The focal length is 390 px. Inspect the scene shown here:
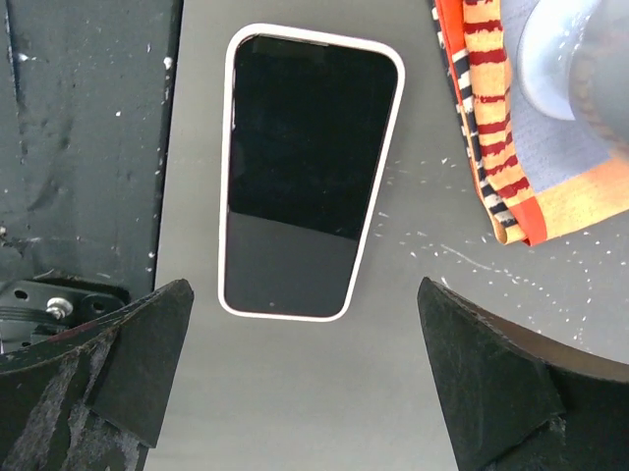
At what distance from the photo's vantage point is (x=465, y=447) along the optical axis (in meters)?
0.11

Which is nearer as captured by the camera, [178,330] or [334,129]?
[178,330]

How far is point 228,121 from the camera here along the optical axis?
16.9 cm

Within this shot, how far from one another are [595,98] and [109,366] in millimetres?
166

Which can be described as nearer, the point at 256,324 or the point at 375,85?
the point at 375,85

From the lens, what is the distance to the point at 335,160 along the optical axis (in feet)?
0.60

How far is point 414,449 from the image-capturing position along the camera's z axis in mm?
325

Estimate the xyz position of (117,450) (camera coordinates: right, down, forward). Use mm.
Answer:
(-48, 51, 92)

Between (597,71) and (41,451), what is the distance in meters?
0.18

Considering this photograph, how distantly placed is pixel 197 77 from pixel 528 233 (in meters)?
0.18

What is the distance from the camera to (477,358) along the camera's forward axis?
99 millimetres

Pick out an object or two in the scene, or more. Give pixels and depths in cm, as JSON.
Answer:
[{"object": "phone", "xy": [311, 172], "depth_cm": 18.5}]

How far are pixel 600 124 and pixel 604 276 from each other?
0.498 feet

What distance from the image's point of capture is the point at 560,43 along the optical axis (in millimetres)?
161

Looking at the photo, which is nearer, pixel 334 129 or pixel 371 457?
pixel 334 129

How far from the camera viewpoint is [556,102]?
0.17m

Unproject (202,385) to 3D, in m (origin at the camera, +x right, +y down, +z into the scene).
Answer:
(-0.079, 0.104, 0.271)

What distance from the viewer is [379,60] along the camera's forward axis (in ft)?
0.52
